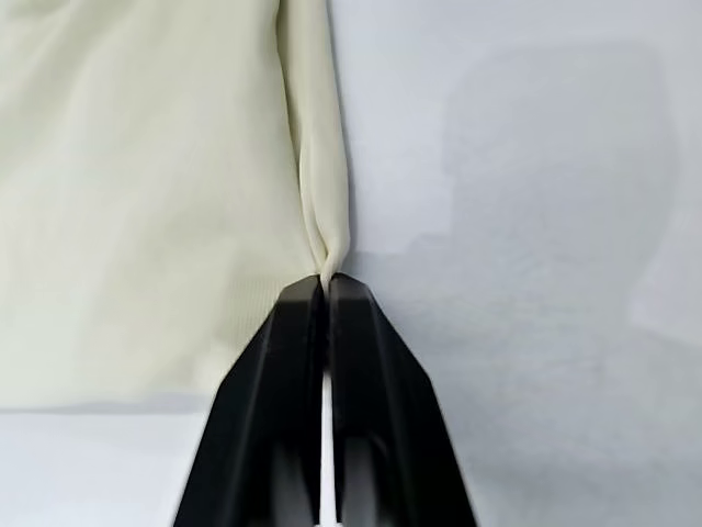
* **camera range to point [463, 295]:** 8.8 centimetres
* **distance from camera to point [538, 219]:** 8.3 centimetres
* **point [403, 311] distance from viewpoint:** 9.3 centimetres
